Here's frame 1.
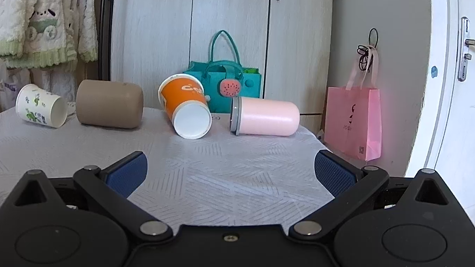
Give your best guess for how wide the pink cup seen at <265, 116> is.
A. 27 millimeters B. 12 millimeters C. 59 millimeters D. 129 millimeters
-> C
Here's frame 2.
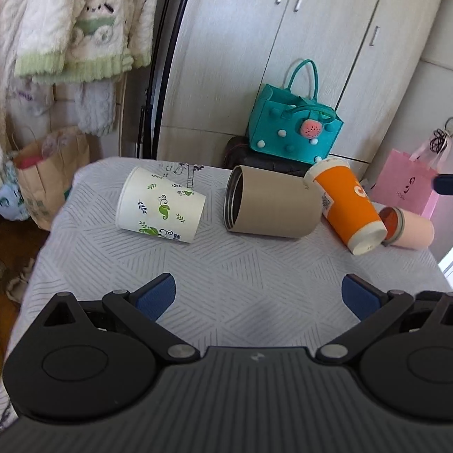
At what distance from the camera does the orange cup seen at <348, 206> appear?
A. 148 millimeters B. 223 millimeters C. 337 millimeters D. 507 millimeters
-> C
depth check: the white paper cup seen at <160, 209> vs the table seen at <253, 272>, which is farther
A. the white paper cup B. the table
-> B
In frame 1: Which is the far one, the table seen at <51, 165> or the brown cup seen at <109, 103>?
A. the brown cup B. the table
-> A
